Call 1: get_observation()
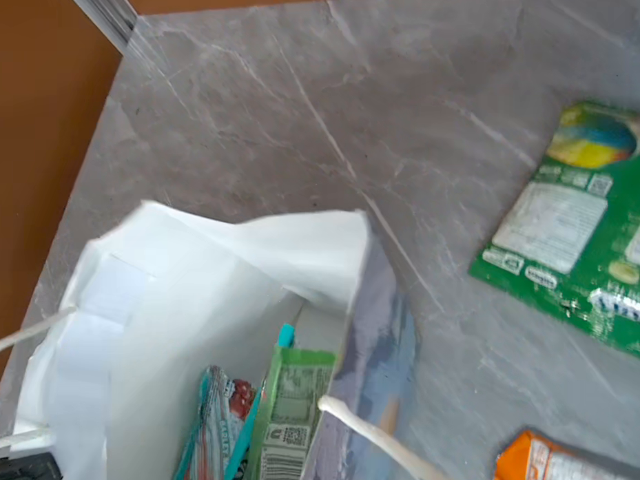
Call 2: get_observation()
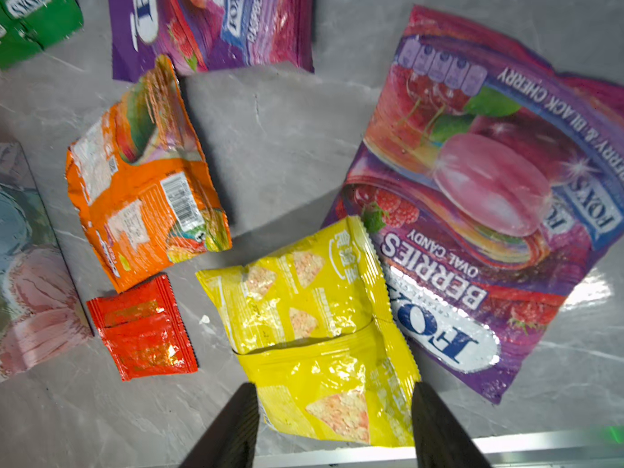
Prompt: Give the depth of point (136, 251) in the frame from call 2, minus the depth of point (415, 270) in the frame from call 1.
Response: -20.1 centimeters

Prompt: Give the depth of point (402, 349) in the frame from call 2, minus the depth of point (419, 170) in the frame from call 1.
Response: -32.0 centimeters

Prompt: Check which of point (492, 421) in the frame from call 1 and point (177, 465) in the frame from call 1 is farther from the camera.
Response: point (492, 421) in the frame from call 1

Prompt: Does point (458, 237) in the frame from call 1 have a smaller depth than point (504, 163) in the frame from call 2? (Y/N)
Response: N

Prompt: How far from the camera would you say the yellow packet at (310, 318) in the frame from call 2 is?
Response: 17.2 centimeters

